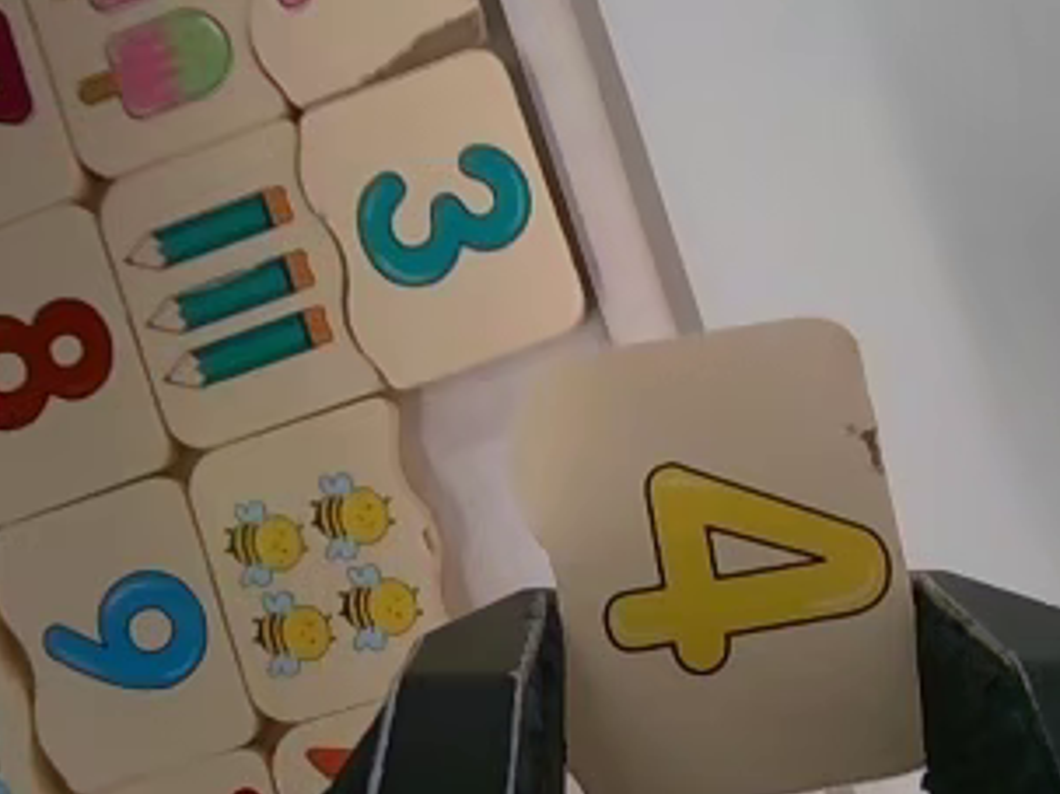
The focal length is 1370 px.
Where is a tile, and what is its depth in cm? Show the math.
Pixel: (425, 166)
Edge pixels: (388, 84), (486, 357)
Size in pixels = √((486 - 388)² + (357 - 84)²) = 290 px
True size ≈ 3.5 cm
Distance = focal length · true size / size in pixels = 1370 · 3.5 / 290 = 16.5 cm
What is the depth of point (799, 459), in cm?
9.8
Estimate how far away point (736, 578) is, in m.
0.097
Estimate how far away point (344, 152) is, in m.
0.165
